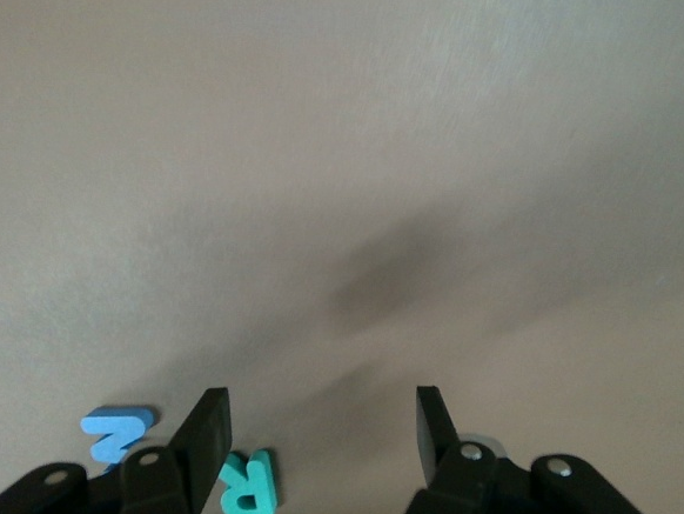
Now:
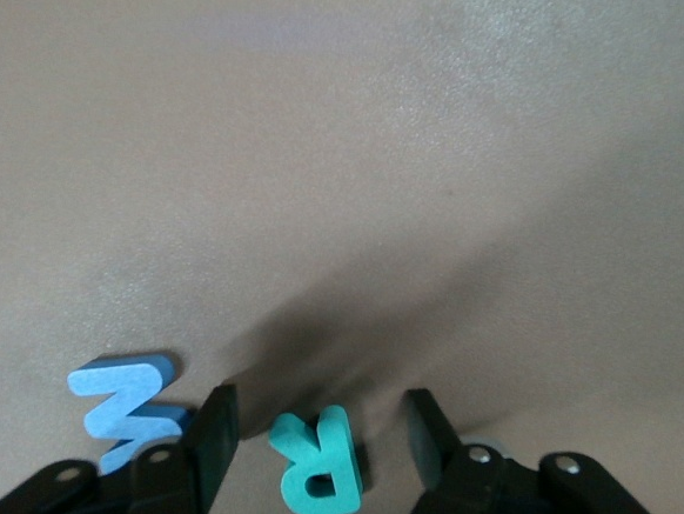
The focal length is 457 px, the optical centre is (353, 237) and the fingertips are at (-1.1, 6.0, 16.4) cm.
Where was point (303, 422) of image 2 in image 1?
[239, 459]
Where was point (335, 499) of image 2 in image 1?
[256, 511]
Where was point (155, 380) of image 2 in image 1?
[140, 428]
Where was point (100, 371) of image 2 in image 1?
[102, 418]
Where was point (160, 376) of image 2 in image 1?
[144, 425]
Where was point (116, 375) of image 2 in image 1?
[114, 422]
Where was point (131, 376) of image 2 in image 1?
[124, 424]
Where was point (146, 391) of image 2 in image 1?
[134, 434]
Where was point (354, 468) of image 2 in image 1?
[270, 492]
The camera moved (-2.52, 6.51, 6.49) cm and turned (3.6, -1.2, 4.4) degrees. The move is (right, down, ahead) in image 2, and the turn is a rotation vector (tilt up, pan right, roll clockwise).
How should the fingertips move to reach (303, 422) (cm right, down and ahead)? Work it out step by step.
Match in image 1: (239, 459)
Lens distortion: small
Corrected for the turn = (239, 459) rotated by (-3.6, 1.2, -4.4) degrees = (264, 503)
Disparity in y = 503 - 422 = 81 px
Pixels from centre = 503 - 237 = 266 px
Depth = (focal length · move down - pixels from centre · move ahead) / disparity = (457 · 6.51 - 266 · 6.49) / 81 = (2975.07 - 1726.34) / 81 = 1248.73 / 81 = 15.4 cm
Right of the camera = (x - centre x) · depth / focal length = (303 - 353) · 15.4 / 457 = -1.7 cm
Down from the camera = (y - centre y) · depth / focal length = (422 - 237) · 15.4 / 457 = 6.2 cm
From the fingertips = (right, down, depth) - fingertips = (-1.7, 6.2, 15.4) - (-1.1, 6.0, 16.4) = (-0.6, 0.2, -1.0) cm
Between the fingers? yes
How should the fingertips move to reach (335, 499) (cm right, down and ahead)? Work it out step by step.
Match in image 1: (256, 511)
Lens distortion: small
Corrected for the turn = (256, 511) rotated by (-3.6, 1.2, -4.4) degrees = (285, 557)
Disparity in y = 557 - 499 = 58 px
Pixels from centre = 557 - 237 = 320 px
Depth = (focal length · move down - pixels from centre · move ahead) / disparity = (457 · 6.51 - 320 · 6.49) / 58 = (2975.07 - 2076.8) / 58 = 898.27 / 58 = 15.5 cm
Right of the camera = (x - centre x) · depth / focal length = (335 - 353) · 15.5 / 457 = -0.6 cm
Down from the camera = (y - centre y) · depth / focal length = (499 - 237) · 15.5 / 457 = 8.9 cm
From the fingertips = (right, down, depth) - fingertips = (-0.6, 8.9, 15.5) - (-1.1, 6.0, 16.4) = (0.5, 2.9, -0.9) cm
Between the fingers? no
